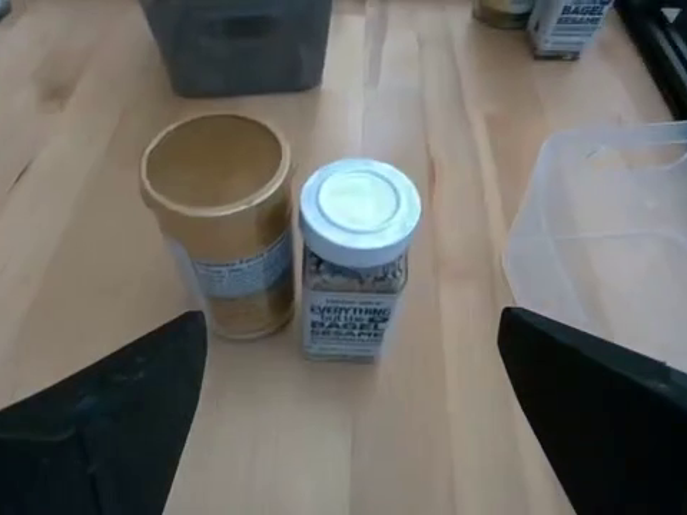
> does the lid @ <359, 206> fall within 30 mm of gripper tips
Write 1 for yes and 0 for no.
0
> For the grey bin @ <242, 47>, give the up-or-down offset from the gripper's boresight in the wrist image. Report lengths in mm.
up 79 mm
> which way to nudge the arm for the grey bin, left or right
left
